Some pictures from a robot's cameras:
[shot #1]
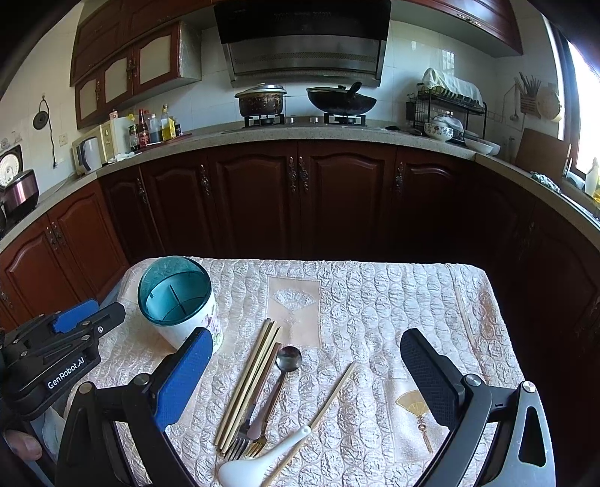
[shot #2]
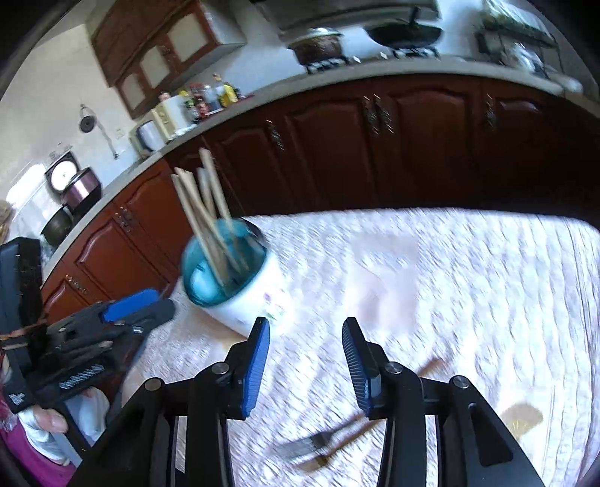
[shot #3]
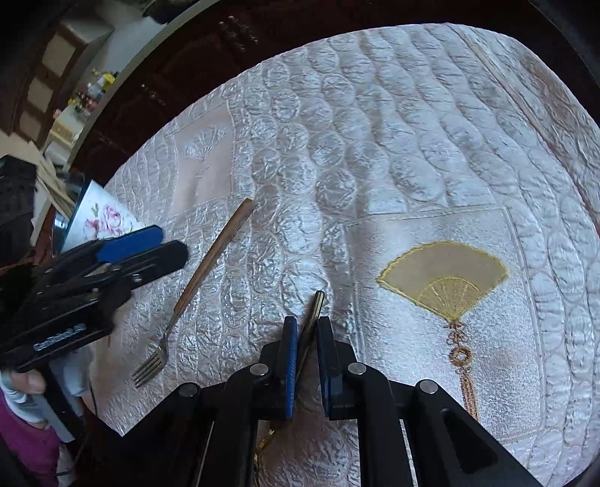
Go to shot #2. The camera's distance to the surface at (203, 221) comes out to 0.288 metres.
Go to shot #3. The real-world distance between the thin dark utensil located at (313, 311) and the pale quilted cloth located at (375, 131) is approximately 0.143 metres.
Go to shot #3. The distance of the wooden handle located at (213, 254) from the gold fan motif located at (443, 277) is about 0.165 metres.
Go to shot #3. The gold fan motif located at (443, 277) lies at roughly 0.104 metres from the camera.
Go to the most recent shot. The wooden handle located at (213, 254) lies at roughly 0.181 metres from the camera.
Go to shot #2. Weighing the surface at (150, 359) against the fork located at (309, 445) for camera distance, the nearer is the fork located at (309, 445).
